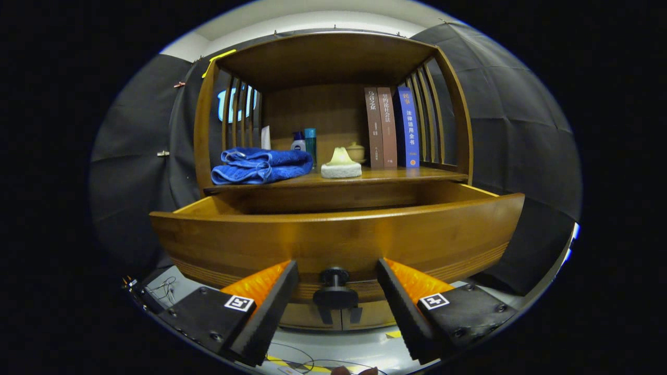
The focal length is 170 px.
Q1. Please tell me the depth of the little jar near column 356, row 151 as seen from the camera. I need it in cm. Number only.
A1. 49.5

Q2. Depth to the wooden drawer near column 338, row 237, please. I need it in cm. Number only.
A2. 13.1

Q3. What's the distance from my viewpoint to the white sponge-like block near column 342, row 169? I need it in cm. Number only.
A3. 28.6

